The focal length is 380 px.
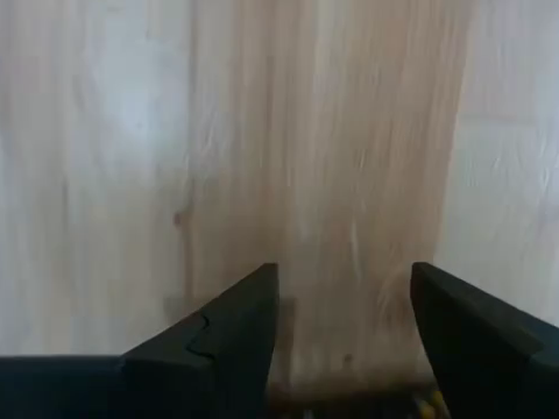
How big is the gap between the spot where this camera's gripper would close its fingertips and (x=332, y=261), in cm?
0.8

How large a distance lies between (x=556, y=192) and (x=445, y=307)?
0.214ft

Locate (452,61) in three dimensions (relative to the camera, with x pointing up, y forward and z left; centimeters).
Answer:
(4.2, 10.2, -4.8)

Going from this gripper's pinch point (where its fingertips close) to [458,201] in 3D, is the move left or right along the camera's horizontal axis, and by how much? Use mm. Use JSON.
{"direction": "right", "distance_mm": 34}

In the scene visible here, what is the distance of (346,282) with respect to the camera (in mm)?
115

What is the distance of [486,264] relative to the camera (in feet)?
0.380

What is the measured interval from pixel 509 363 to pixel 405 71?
0.077 m

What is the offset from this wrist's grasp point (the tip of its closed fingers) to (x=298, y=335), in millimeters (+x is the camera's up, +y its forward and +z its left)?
(-20, 10, 14)

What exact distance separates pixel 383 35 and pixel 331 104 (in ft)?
0.075

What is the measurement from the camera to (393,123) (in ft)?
0.344

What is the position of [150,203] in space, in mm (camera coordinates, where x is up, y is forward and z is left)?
(2, 107, 35)

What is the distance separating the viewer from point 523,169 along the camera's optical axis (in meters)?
0.110

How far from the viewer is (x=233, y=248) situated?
0.111 m

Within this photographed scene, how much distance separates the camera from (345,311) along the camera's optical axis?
4.60 inches

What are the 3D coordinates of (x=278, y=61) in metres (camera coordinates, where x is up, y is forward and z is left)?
(0.039, 0.100, 0.000)

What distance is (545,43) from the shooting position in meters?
0.102

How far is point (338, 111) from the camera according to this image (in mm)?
103

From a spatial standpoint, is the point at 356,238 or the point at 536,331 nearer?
the point at 536,331

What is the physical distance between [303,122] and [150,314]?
0.071m

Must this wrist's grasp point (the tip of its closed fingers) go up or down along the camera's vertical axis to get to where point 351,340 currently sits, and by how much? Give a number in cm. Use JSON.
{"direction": "down", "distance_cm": 2.2}

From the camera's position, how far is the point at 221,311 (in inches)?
2.95

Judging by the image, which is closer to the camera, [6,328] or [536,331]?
[536,331]

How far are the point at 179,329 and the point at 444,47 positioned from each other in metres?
0.097
